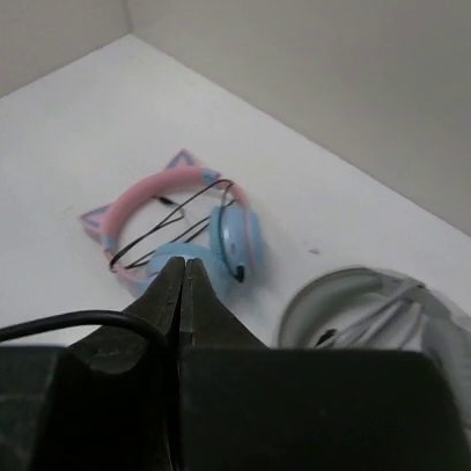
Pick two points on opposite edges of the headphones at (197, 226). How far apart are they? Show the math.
Actual size ≈ 16.9 cm
Endpoints: (119, 278), (245, 196)
Size in the image = √((245 - 119)² + (278 - 196)²) = 150 px
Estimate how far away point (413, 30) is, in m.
0.436
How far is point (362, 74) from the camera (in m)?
0.514
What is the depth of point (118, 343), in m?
0.078
